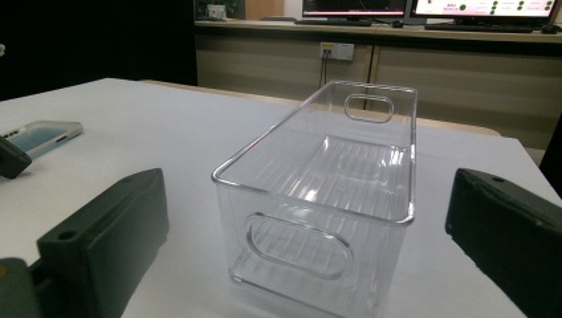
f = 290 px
For the spot at pixel 123,33 and the spot at pixel 460,147, whose distance to the camera is larger?
The spot at pixel 123,33
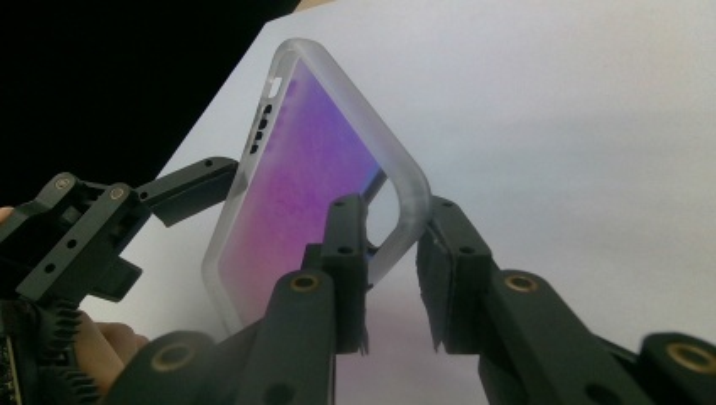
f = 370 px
For the spot at pixel 262,48 and the spot at pixel 394,340, whose distance to the camera is larger?
The spot at pixel 262,48
